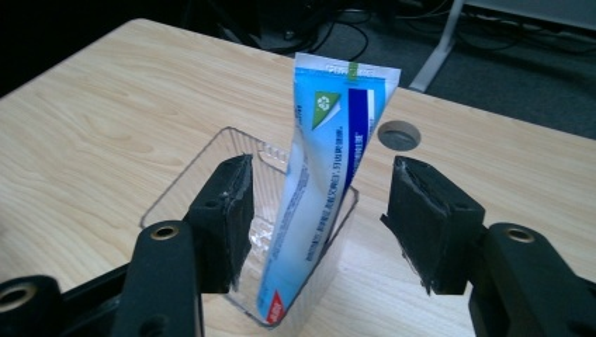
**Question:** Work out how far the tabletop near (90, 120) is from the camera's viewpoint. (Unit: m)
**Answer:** 0.414 metres, roughly.

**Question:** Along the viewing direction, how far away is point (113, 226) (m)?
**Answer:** Point (113, 226) sits about 0.310 metres away.

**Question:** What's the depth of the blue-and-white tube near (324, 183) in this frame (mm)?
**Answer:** Depth: 145 millimetres.

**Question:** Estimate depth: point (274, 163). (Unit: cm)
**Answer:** Looks like 21.9 centimetres.

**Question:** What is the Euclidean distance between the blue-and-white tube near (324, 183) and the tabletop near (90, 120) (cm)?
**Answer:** ~40.6 centimetres

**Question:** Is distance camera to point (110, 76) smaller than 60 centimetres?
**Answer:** yes

